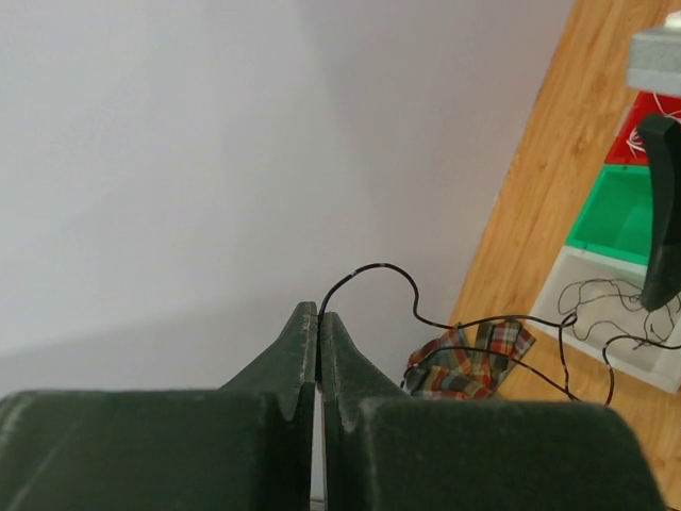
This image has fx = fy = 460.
<question>Which sits closer to the camera, pixel (284,369) or pixel (215,373), in this frame?</question>
<answer>It's pixel (284,369).</answer>
<question>At what distance from the camera does pixel (362,386) appear, in centimeters? Round it.</question>
<answer>That's 8 centimetres.</answer>
<question>In the actual world, pixel (31,433) is how far from pixel (362,386), in centimeters? Round it.</question>
<answer>Around 6 centimetres.</answer>
<question>What's the camera depth reading for pixel (78,472), in centimeters? Round it.</question>
<answer>About 3 centimetres.</answer>
<question>Depth of pixel (232,130) from the viewer, in centimeters? Round it.</question>
<answer>Its depth is about 71 centimetres.</answer>
<question>Is pixel (329,196) set back farther from the camera than pixel (31,433)?</question>
<answer>Yes.</answer>
<question>How much distance lies between pixel (329,196) and pixel (284,369), point to point, in centimeters? Round it.</question>
<answer>roughly 70 centimetres</answer>
